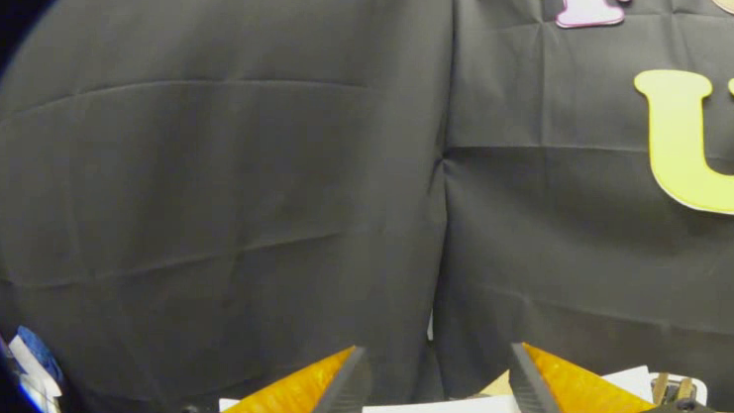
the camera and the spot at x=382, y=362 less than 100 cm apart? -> yes
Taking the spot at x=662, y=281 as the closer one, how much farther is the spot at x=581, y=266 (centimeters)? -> around 14.2 cm
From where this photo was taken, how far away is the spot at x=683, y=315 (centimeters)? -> around 32.0 cm
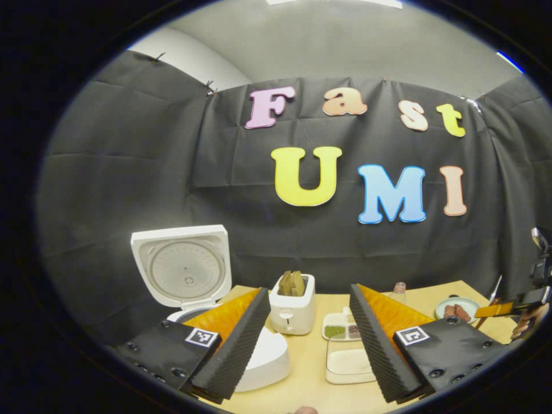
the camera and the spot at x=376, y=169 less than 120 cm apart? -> yes
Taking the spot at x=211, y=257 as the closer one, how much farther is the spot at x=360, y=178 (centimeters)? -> around 34.8 cm
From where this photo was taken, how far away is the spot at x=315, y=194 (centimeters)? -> around 86.4 cm
